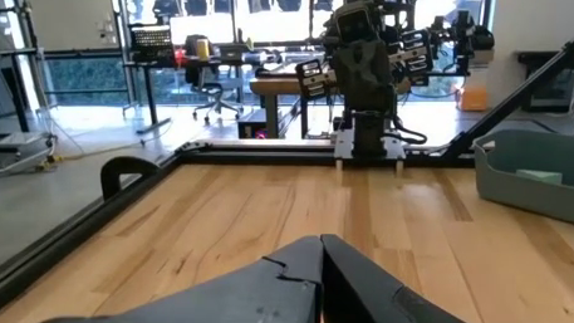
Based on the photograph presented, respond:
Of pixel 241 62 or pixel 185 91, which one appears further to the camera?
pixel 185 91

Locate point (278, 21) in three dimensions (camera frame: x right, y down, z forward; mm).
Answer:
(-92, -1375, 4095)

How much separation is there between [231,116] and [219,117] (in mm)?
138

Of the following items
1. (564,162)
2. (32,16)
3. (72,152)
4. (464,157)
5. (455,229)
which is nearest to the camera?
(455,229)

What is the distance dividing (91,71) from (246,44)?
178.9cm

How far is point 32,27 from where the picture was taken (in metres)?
4.222

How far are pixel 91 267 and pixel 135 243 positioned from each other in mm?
63

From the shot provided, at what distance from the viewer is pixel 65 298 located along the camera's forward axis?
39.8 cm

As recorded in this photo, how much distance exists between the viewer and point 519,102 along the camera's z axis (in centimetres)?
68.2

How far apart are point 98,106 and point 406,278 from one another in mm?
4773

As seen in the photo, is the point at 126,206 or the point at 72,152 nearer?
the point at 126,206

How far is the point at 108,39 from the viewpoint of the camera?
418.5 cm

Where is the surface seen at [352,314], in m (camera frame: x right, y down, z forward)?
(0.011, 0.027, 0.070)

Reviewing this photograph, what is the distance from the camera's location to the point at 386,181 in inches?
26.62

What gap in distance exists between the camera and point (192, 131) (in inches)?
165.22

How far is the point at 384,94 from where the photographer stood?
27.80 inches

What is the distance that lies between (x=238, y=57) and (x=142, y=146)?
1252 millimetres

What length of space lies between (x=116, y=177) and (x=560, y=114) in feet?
15.802

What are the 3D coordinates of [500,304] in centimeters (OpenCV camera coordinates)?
(19.6, 13.2, 36.9)

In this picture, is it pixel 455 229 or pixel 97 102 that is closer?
pixel 455 229

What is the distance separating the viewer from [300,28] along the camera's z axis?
408.9 centimetres

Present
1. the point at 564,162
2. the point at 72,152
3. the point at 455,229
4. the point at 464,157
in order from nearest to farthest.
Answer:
the point at 455,229 < the point at 564,162 < the point at 464,157 < the point at 72,152

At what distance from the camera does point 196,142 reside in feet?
2.890
